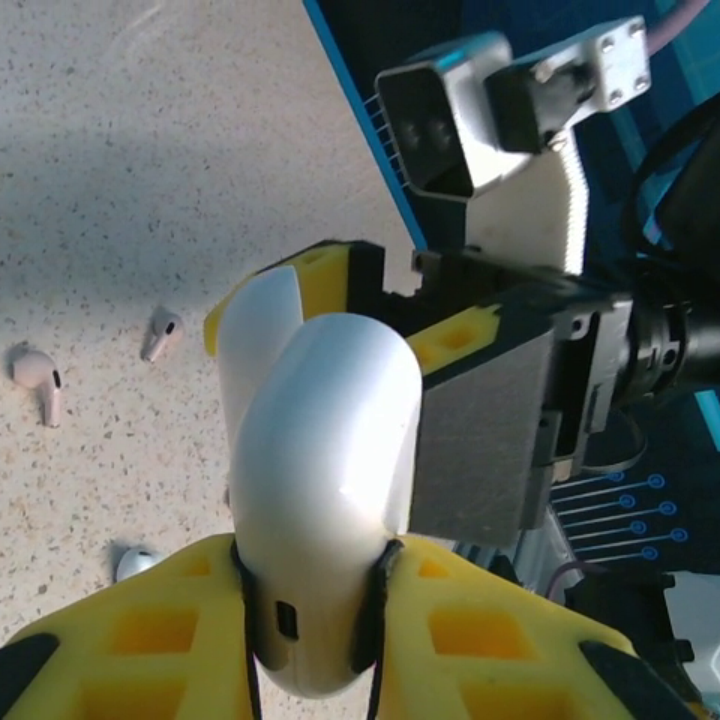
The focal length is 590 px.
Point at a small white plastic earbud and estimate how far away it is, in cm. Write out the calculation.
Pixel: (35, 371)
Edges: (22, 354), (61, 410)
Apparent size = √((61 - 22)² + (410 - 354)²) = 68 px
Real size ≈ 2.7 cm
Distance from the camera = focal length × real size / apparent size = 590 × 2.7 / 68 = 23.4 cm
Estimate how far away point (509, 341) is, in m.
0.131
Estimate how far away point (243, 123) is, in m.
0.457
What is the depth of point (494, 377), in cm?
12.8
